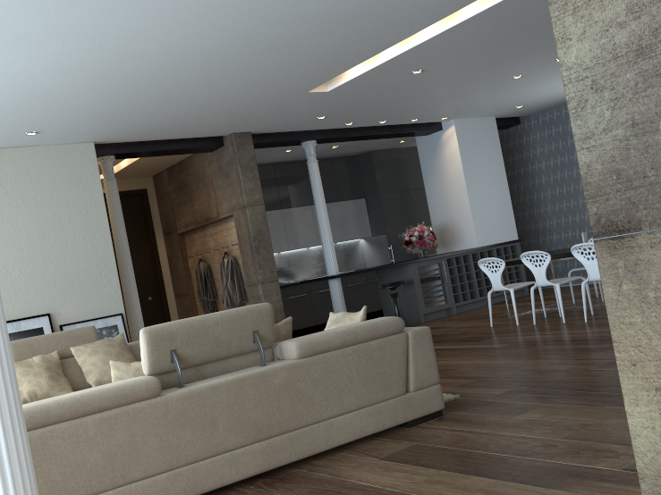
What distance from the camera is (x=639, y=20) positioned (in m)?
2.60

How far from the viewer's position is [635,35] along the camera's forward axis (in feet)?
8.60

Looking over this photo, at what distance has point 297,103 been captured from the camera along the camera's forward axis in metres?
9.18

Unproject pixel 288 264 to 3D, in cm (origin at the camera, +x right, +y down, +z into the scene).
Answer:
(-74, 29, 1402)

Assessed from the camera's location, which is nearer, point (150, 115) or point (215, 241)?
point (150, 115)

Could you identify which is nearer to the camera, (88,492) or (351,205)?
(88,492)

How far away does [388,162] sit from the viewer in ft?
47.6

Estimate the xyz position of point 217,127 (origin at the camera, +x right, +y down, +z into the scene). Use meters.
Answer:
(-1.37, -1.47, 9.76)

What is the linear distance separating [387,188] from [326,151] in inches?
62.0

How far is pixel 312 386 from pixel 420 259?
7.34 metres

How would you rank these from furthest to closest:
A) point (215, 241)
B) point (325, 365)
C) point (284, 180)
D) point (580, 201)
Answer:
point (284, 180) → point (580, 201) → point (215, 241) → point (325, 365)

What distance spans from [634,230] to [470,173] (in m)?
9.87

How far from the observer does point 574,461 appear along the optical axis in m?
3.57

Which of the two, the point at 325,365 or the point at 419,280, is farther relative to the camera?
the point at 419,280

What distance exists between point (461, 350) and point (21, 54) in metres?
4.77

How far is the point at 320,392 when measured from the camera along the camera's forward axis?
4.58 m

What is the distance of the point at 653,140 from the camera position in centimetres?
262

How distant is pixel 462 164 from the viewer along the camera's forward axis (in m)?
12.4

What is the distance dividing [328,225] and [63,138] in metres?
3.97

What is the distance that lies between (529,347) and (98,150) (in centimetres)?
559

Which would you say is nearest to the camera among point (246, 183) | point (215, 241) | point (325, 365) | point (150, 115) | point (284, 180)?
point (325, 365)

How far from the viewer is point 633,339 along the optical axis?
2.80 metres

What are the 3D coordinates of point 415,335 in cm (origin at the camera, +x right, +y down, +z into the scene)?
(54, 56, 499)
